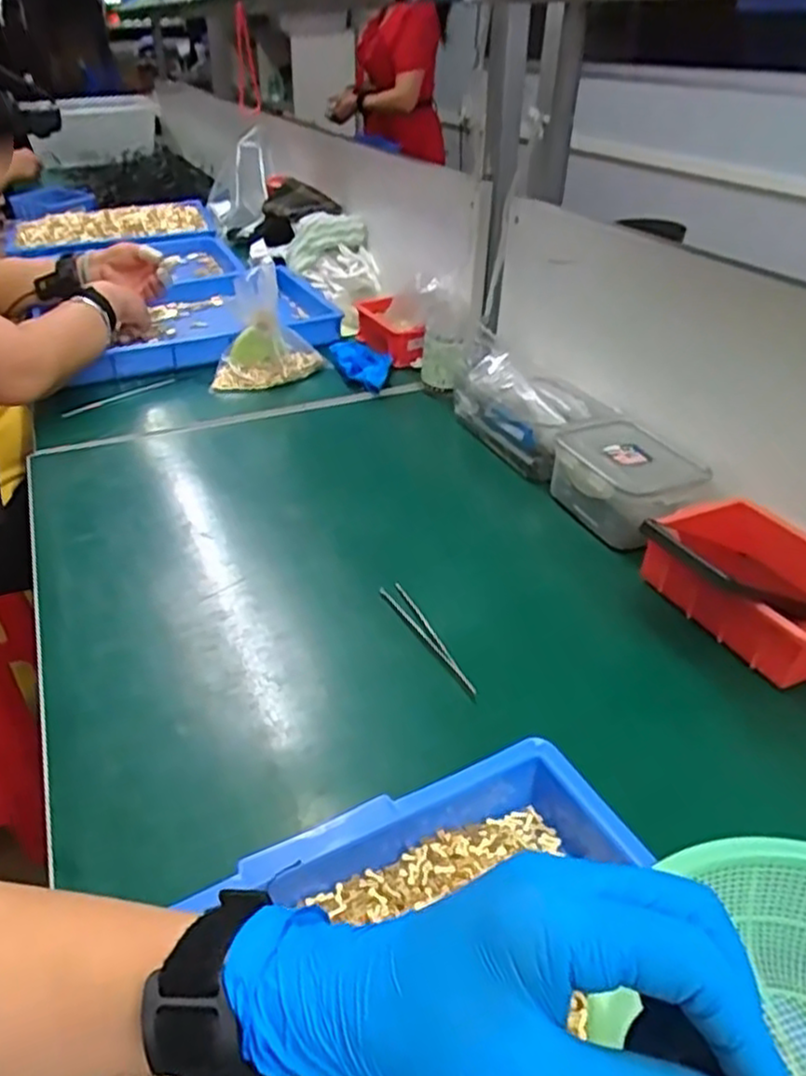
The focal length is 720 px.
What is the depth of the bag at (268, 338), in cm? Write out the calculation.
Edges: (266, 259), (266, 389)
Real size: about 17.2 cm
Apparent size = 389 - 259 = 130 px
Distance from the camera = focal length * real size / apparent size = 720 * 17.2 / 130 = 95.3 cm
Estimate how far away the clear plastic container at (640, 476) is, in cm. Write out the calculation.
Edges: (563, 431), (669, 511)
Real size: about 12.1 cm
Apparent size = sqrt((669 - 563)^2 + (511 - 431)^2) = 133 px
Distance from the camera = focal length * real size / apparent size = 720 * 12.1 / 133 = 65.5 cm
